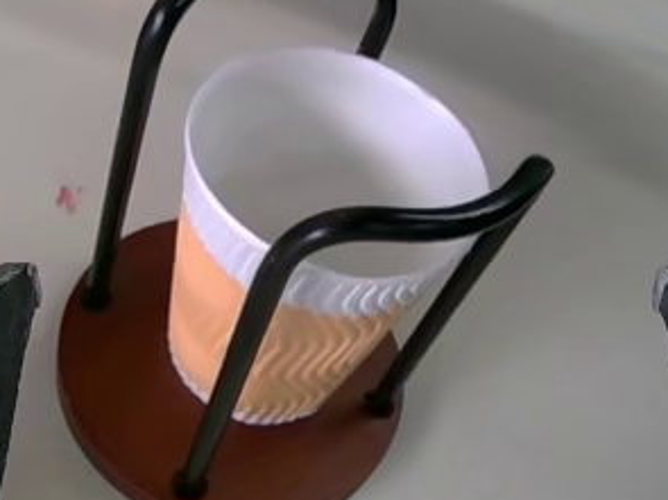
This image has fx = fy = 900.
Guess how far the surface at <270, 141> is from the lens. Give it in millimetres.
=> 230
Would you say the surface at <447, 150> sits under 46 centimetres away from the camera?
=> Yep.
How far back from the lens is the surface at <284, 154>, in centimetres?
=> 23.4
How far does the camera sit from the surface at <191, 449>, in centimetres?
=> 22.8
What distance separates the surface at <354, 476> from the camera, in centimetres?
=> 26.1
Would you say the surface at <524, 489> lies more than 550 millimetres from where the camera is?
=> Nope.
